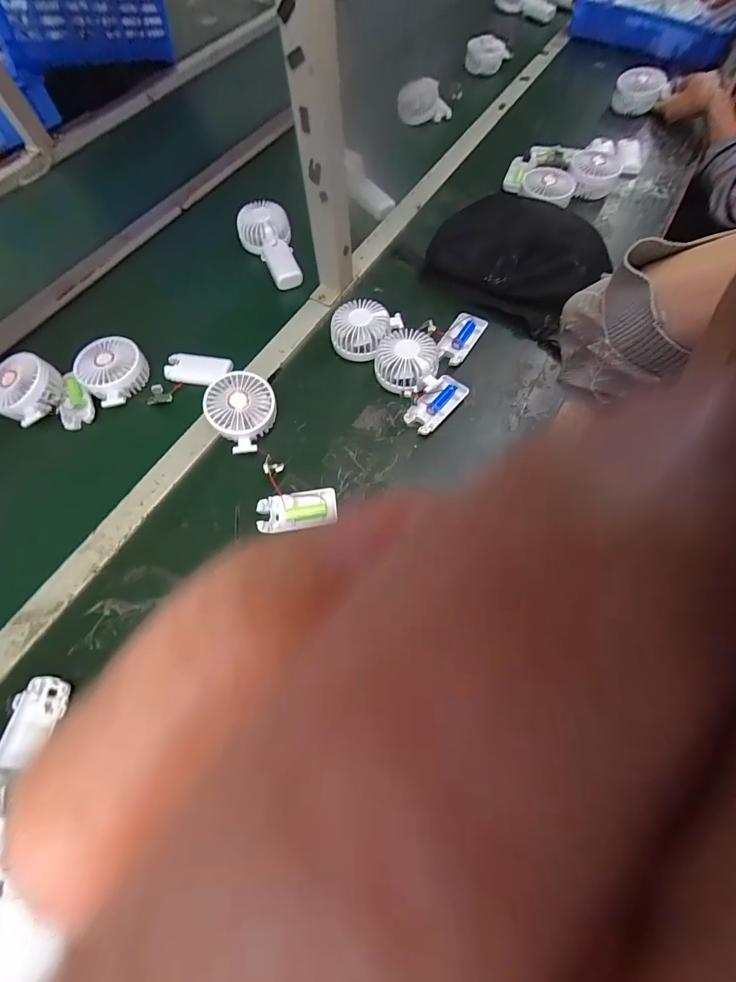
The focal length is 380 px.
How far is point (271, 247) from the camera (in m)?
0.609
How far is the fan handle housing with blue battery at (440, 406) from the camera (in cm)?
50.7
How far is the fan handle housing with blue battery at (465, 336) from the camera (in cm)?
55.2
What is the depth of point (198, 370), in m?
0.542
